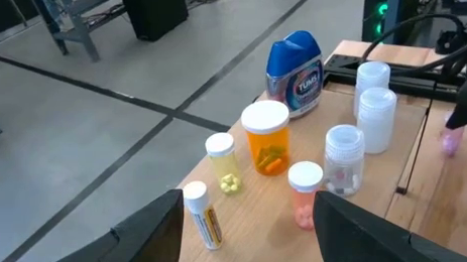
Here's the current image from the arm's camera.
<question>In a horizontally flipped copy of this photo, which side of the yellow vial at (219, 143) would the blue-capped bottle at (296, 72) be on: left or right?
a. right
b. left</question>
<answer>b</answer>
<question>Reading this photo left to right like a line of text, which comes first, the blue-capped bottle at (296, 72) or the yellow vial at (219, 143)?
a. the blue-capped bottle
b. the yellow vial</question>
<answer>b</answer>
